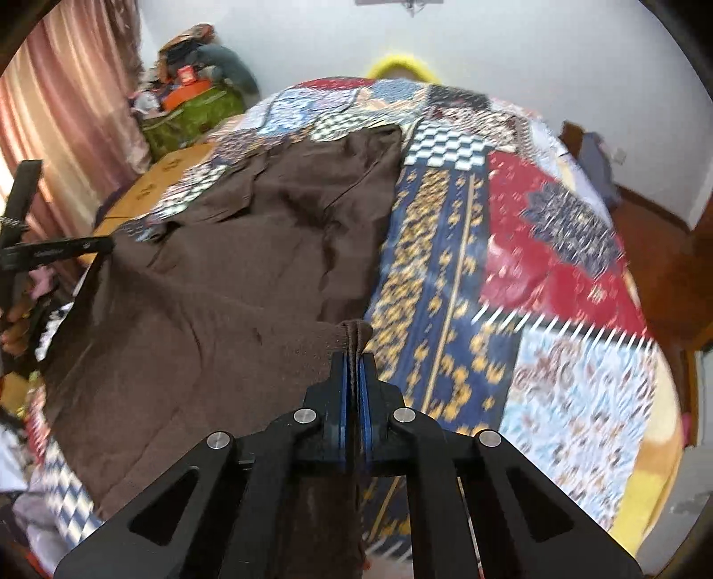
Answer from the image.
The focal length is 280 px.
Please report the distance between the lens and pixel x=555, y=375. I need it in inches.
Maybe 4.8 in.
Along the viewing direction, how far away is the brown garment at x=250, y=267? I need it in inches. Answer "unknown" if you can't see it.
It's 7.9 in away.
Give a pixel on a patchwork bedspread, and its distance along the optical axis in inches. Answer "unknown" if you can't see it.
x=557, y=267, 6.0 in
